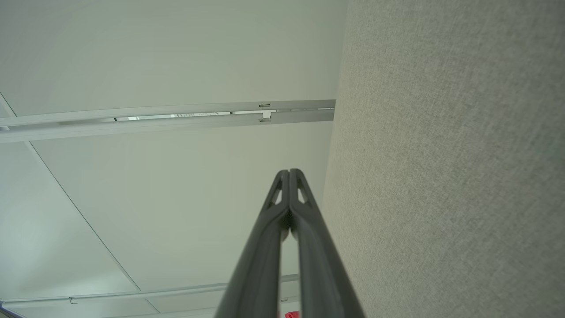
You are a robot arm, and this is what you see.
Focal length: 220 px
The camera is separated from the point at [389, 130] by 212 millimeters.
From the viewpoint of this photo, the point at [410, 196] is 188 millimeters away.
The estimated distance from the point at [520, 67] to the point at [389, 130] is 112 millimeters.
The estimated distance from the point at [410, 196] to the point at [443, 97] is 85 millimeters.
